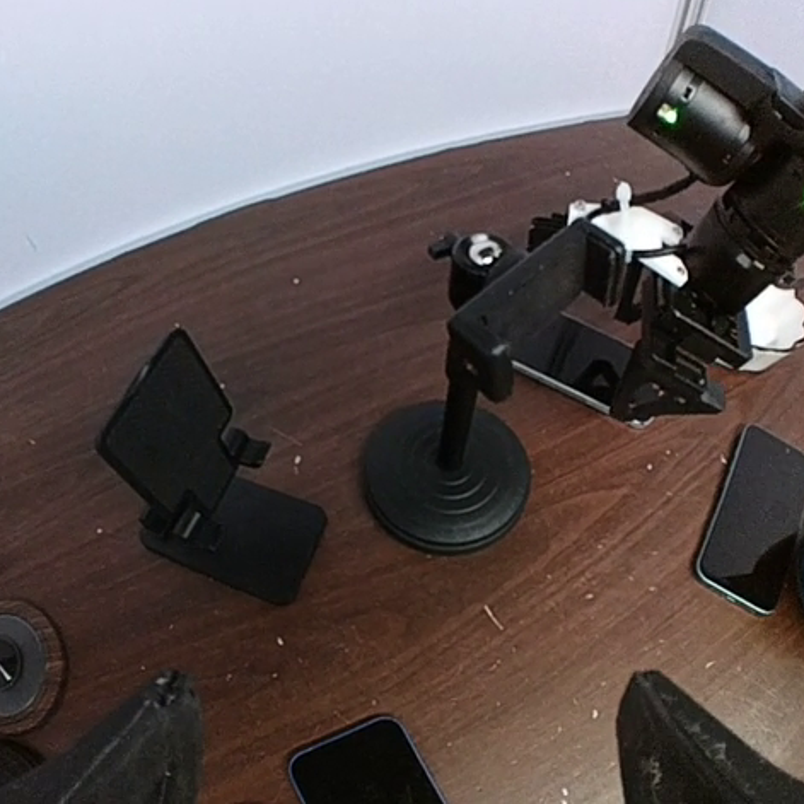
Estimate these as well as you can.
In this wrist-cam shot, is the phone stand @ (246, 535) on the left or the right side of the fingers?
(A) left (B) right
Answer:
(A)
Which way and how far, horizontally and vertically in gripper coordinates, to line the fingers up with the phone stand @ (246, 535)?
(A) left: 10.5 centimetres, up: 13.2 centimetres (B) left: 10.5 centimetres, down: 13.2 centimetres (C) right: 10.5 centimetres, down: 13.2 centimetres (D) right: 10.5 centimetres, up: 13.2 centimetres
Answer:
(B)
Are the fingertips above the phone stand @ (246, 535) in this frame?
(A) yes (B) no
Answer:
(B)
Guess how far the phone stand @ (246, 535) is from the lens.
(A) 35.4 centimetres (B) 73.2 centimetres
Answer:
(A)
